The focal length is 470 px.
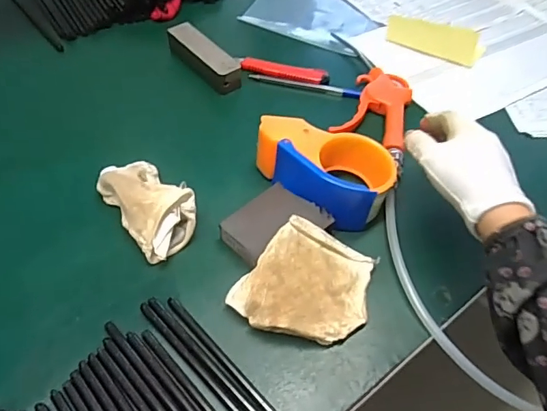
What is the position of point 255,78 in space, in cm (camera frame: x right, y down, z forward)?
(-2.3, -16.2, 59.6)

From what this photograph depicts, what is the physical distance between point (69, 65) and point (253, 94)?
246 mm

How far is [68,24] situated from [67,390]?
50.7 centimetres

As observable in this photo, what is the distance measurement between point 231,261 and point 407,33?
412 millimetres

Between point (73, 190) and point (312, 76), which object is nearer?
point (73, 190)

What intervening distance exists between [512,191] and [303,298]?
177 mm

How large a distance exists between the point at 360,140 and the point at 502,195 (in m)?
0.148

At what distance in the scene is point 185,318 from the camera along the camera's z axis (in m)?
0.388

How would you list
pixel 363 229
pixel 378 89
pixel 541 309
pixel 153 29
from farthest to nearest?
1. pixel 153 29
2. pixel 378 89
3. pixel 363 229
4. pixel 541 309

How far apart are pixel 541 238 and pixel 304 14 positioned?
512 millimetres

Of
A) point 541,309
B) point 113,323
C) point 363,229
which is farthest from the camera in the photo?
point 363,229

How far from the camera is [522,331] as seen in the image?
32.6 cm

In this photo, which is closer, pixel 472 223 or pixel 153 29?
pixel 472 223

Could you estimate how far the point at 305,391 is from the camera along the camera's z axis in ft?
1.176

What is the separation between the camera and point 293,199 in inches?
17.49

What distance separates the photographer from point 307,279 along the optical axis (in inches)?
15.43

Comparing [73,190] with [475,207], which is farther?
[73,190]

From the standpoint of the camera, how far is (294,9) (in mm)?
712

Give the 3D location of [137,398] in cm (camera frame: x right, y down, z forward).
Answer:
(-10.1, 14.3, 34.7)

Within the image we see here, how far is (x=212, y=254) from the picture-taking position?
43.6cm

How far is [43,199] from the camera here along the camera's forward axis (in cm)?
47.8

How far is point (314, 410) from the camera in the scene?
35.0 centimetres

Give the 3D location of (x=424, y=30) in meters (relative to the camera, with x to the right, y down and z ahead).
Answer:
(0.201, -0.233, 0.623)
